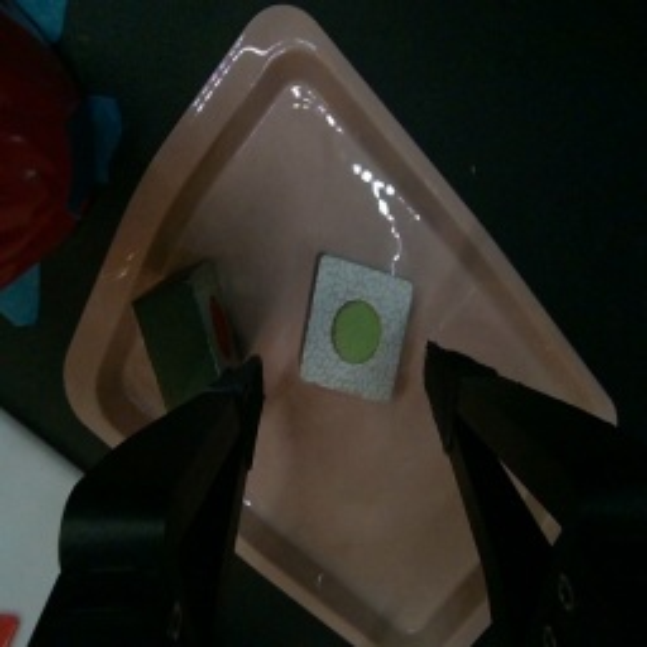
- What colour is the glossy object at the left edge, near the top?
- Dark red
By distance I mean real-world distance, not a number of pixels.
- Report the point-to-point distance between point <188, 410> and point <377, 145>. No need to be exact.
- 10 centimetres
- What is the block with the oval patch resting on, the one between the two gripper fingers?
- It is resting on a shiny pink tray.
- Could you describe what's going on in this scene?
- A dark two-fingered gripper reaches over a pinkish tray holding two small blocks, one with a green oval on its pale textured face and the other dark green with a reddish patch on its side. The tray sits on a dark surface in dim light, with a shiny red object and some blue pieces at the upper left. Part of a white surface shows at the lower left.
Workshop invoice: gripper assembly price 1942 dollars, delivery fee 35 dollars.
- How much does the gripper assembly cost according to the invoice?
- The gripper assembly costs 1942 dollars.
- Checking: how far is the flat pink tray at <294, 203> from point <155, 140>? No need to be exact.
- 6 centimetres
